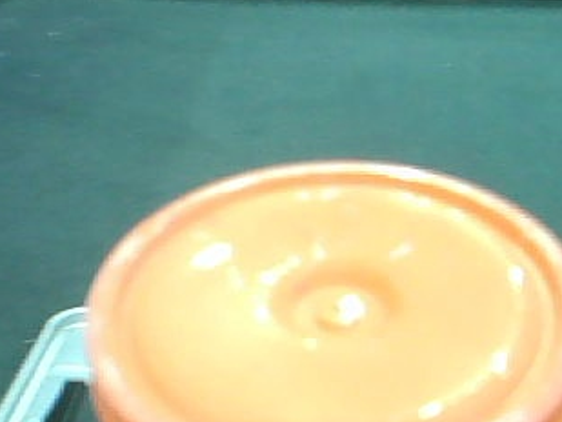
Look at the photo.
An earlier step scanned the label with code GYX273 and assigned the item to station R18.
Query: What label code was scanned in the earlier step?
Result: GYX273
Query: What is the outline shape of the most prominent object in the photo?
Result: It is round, appearing as an oval from this angle.
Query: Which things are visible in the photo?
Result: A shiny orange object, part of a pale frame-like object and a dark green surface are visible.
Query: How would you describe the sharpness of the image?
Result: Blurry and low in detail.
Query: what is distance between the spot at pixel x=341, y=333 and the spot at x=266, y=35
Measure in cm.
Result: 95.5 centimetres.
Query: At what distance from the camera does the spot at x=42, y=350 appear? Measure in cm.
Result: 54.8 centimetres.
